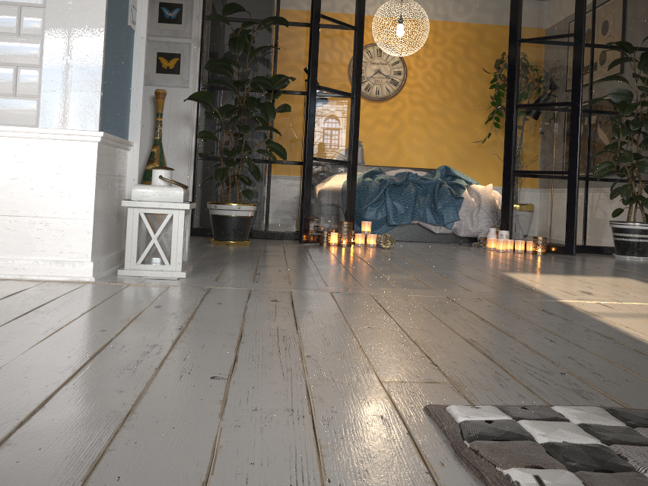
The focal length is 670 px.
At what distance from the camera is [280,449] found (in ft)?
3.49

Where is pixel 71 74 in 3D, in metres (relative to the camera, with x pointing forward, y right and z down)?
(2.63, -1.00, -0.66)

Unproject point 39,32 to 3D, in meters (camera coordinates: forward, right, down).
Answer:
(2.61, -1.13, -0.83)

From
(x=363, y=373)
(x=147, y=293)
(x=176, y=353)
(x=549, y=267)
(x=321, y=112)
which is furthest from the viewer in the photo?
(x=321, y=112)

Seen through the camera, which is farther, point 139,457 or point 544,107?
point 544,107

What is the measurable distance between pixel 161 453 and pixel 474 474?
45 centimetres

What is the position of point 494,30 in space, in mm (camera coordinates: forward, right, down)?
(8207, 2144, -2666)

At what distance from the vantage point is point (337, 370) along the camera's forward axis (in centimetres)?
152

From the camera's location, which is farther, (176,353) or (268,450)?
(176,353)

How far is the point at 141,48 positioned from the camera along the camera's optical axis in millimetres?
3201

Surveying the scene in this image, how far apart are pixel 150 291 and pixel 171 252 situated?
432mm

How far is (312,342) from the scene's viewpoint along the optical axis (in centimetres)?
179

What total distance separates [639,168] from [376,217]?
7.11ft

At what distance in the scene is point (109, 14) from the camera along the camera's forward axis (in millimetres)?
2718

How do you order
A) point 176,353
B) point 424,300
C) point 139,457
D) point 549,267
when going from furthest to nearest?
point 549,267 > point 424,300 > point 176,353 > point 139,457

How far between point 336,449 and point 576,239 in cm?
466

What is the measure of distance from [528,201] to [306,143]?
1930mm

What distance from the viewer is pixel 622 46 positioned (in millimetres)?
5179

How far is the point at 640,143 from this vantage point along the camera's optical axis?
5.72 meters

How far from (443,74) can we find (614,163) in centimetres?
304

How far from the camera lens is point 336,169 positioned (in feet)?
17.6

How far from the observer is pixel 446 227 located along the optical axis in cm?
601

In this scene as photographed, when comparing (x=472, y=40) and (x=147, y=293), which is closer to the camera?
(x=147, y=293)
